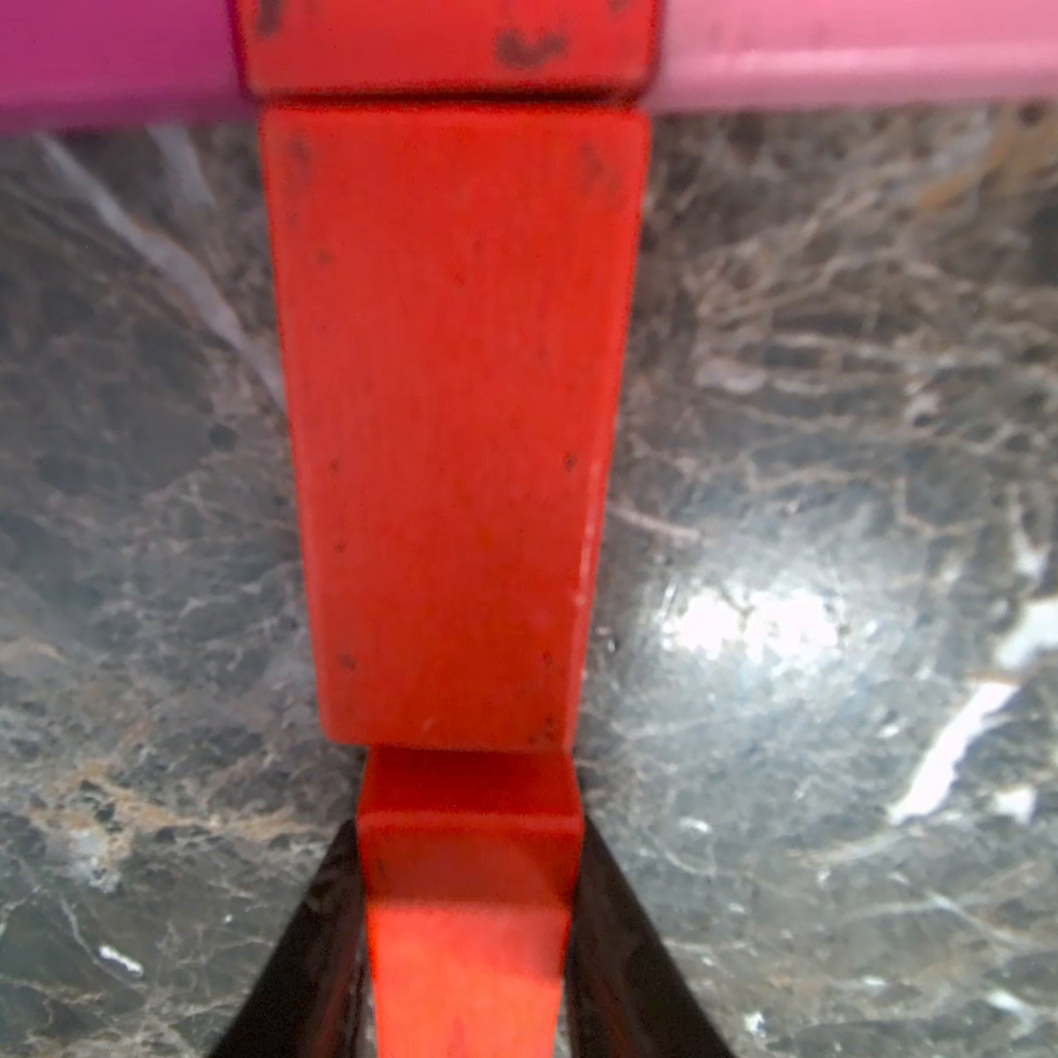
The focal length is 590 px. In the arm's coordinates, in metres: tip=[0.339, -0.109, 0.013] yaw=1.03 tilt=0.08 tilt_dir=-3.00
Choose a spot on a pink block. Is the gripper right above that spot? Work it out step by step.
Pink block: pixel (748, 53)
Spot straight below the gripper: (466, 848)
Offset right in the image ~ 0.020 m
Offset up in the image ~ 0.095 m
Image right, in the arm's axes = (cos(yaw), sin(yaw)) = (cos(1.03), sin(1.03)) = (0.515, 0.857)
Image up, in the arm's axes = (-sin(yaw), cos(yaw)) = (-0.857, 0.515)
Move = offset right * image right + offset up * image up = 0.020 * (0.515, 0.857) + 0.095 * (-0.857, 0.515) = (-0.071, 0.066) m
Target = tip + move = (0.339, -0.109) + (-0.071, 0.066) = (0.268, -0.043) m
Length of the move = sqrt((-0.071)**2 + 0.066**2) = 0.097 m
Lined up (within 0.02 m)? 0.097 >= 0.02, so no
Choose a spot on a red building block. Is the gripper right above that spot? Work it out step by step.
Red building block: pixel (495, 857)
Spot straight below the gripper: (466, 848)
Offset right in the image ~ 0.004 m
Offset up in the image ~ 0.016 m
Image right, in the arm's axes = (cos(yaw), sin(yaw)) = (cos(1.03), sin(1.03)) = (0.515, 0.857)
Image up, in the arm's axes = (-sin(yaw), cos(yaw)) = (-0.857, 0.515)
Move = offset right * image right + offset up * image up = 0.004 * (0.515, 0.857) + 0.016 * (-0.857, 0.515) = (-0.012, 0.012) m
Target = tip + move = (0.339, -0.109) + (-0.012, 0.012) = (0.327, -0.097) m
Length of the move = sqrt((-0.012)**2 + 0.012**2) = 0.017 m
Lined up (within 0.02 m)? 0.017 < 0.02, so yes
